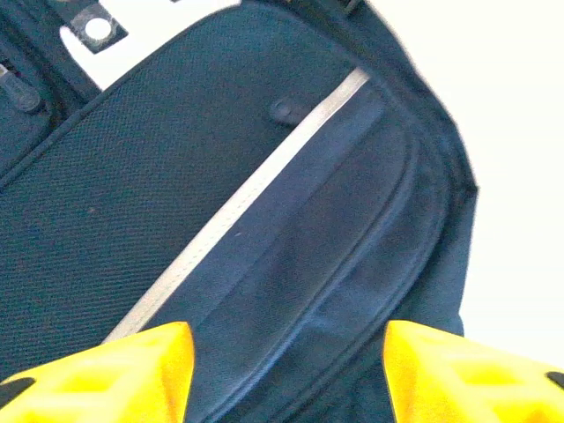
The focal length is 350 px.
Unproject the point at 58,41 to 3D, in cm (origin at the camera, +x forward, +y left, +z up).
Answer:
(20.4, 13.3, 10.1)

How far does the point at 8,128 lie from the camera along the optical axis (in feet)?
0.629

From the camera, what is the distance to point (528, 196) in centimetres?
26.6

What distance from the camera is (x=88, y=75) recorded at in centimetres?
20.1

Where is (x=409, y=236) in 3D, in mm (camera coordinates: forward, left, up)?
(181, -66, -13)

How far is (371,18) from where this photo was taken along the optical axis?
21.9 cm

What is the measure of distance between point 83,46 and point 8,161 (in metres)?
0.079

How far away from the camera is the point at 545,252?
25.6 cm

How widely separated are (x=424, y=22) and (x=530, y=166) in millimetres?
151

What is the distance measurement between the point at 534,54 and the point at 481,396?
34.7cm

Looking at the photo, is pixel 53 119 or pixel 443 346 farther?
pixel 53 119

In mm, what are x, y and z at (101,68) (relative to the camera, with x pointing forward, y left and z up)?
(201, 106, 84)

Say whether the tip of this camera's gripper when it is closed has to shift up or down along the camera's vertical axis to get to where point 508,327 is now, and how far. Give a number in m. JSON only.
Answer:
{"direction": "down", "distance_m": 0.047}

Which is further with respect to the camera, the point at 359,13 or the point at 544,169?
the point at 544,169

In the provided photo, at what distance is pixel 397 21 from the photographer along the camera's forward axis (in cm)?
29.7

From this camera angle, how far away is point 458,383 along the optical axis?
6.1cm

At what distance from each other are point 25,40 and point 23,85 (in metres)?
0.028

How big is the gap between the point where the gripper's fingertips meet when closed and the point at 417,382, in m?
0.034

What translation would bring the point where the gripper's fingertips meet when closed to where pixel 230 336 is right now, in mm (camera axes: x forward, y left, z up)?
(70, 26, -24)

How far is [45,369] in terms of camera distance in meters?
0.068

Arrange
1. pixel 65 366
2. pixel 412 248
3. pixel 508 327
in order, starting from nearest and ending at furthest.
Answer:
1. pixel 65 366
2. pixel 412 248
3. pixel 508 327

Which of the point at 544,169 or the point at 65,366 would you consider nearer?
the point at 65,366

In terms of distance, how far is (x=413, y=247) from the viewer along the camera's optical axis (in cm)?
18.0

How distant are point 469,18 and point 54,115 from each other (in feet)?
1.100

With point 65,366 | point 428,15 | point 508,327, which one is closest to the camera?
point 65,366

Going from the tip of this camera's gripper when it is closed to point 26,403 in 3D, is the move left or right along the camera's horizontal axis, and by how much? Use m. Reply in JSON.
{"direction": "left", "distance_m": 0.044}
